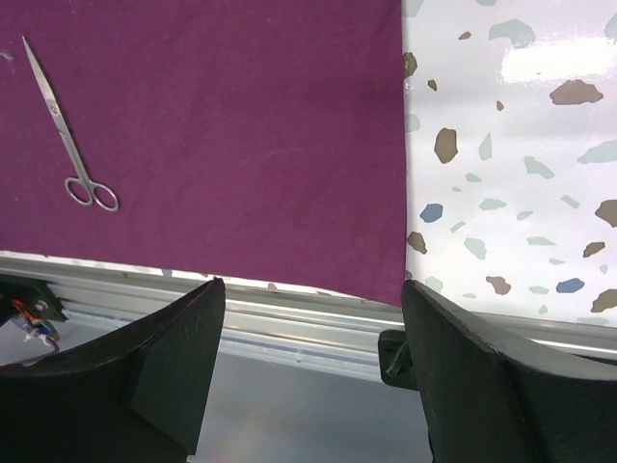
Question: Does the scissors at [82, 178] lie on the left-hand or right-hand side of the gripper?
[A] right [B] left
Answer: [B]

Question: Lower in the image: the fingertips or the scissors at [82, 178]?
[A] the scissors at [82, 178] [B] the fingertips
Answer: [B]

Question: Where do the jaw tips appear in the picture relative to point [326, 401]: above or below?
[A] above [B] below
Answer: [A]

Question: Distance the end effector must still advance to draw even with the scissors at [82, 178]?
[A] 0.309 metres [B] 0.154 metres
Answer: [B]

